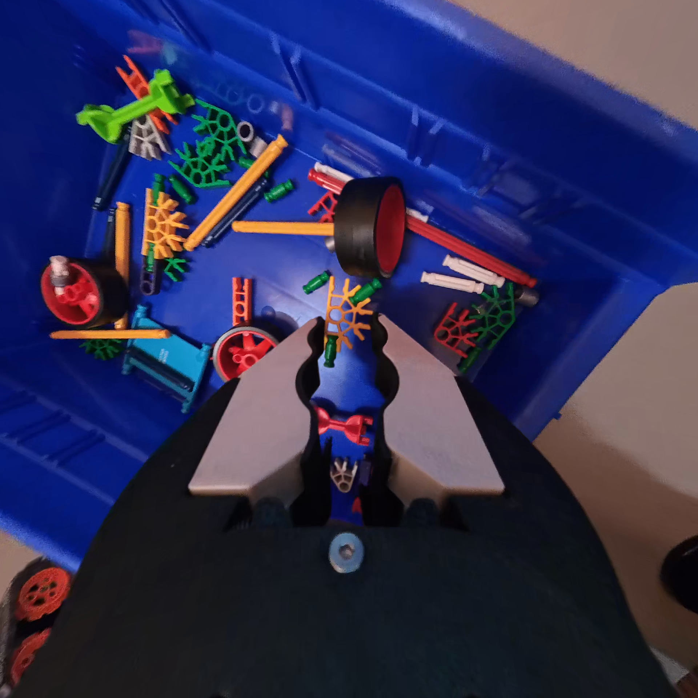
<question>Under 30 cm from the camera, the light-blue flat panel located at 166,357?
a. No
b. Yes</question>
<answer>b</answer>
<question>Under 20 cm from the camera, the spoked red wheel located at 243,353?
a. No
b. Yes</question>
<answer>b</answer>
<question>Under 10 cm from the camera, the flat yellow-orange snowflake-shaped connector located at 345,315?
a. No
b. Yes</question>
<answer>a</answer>
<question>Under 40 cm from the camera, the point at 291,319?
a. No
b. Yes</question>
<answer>b</answer>
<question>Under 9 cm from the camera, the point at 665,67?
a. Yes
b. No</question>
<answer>b</answer>
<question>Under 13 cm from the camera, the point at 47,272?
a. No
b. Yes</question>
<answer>a</answer>
